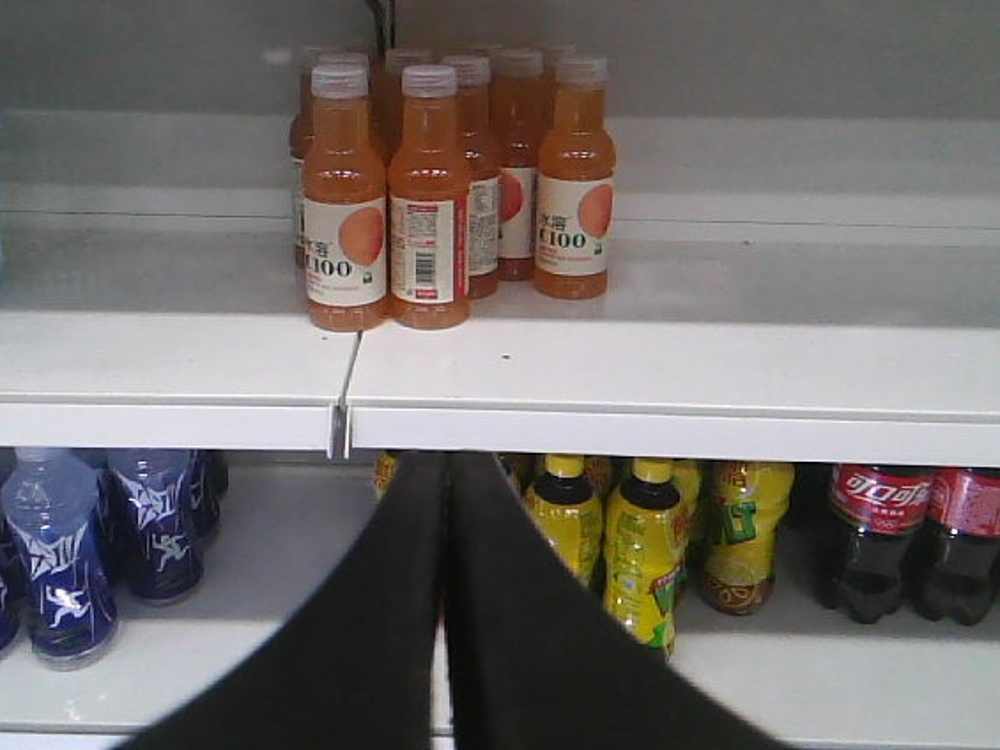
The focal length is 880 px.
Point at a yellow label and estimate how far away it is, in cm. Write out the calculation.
Position in the image: (645, 542)
Endpoints: (606, 566), (677, 574)
Apparent size = sqrt((677 - 606)**2 + (574 - 566)**2) = 71 px
Actual size ~ 5.5 cm
Depth = focal length * actual size / apparent size = 880 * 5.5 / 71 = 68.2 cm
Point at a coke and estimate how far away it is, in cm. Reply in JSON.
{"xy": [876, 501], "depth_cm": 75.6}
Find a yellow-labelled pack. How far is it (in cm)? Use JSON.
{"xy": [565, 510], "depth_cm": 69.5}
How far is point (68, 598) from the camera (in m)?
0.730
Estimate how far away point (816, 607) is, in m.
0.824
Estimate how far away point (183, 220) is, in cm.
89.3
